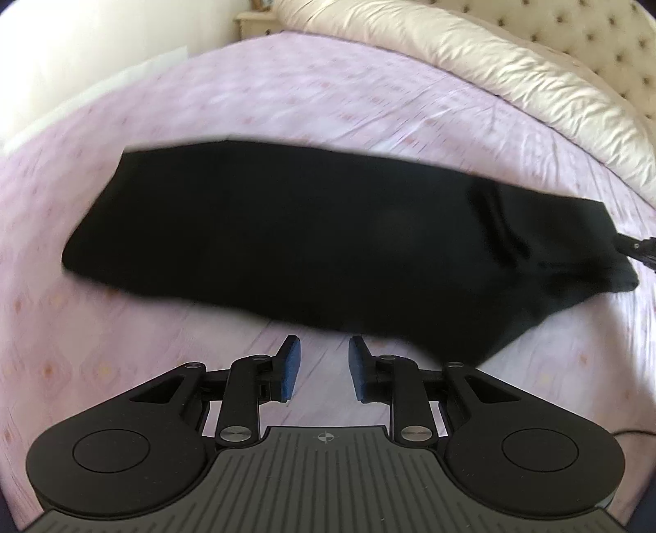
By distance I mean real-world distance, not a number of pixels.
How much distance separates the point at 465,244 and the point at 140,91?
21.44 inches

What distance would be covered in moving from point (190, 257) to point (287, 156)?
125 millimetres

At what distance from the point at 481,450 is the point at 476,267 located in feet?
0.637

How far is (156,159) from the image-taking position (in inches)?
9.88

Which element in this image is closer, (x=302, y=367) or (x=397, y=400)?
(x=397, y=400)

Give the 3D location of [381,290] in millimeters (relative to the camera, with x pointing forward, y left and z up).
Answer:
(200, -36, -8)

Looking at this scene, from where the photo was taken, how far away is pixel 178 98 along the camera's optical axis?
360mm

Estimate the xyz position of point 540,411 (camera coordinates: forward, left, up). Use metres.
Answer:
(0.061, -0.057, -0.035)

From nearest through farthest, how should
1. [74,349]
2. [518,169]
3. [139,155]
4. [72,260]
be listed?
[74,349]
[72,260]
[139,155]
[518,169]

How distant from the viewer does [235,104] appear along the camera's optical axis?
0.350 meters

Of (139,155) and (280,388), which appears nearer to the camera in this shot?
(280,388)

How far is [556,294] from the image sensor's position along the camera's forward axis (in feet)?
0.718

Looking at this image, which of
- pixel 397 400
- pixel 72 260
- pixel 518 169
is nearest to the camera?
pixel 397 400

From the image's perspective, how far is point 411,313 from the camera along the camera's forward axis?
0.638 feet

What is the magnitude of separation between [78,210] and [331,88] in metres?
0.380

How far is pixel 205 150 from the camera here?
257 mm

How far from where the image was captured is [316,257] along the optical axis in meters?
0.207

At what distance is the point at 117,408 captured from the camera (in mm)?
63

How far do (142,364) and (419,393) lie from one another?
0.529ft

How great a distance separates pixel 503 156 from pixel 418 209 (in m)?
0.233

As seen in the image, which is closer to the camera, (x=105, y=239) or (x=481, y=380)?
(x=481, y=380)

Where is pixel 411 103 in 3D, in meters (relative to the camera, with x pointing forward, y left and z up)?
(0.405, -0.131, 0.267)

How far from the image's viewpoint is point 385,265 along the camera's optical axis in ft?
0.688
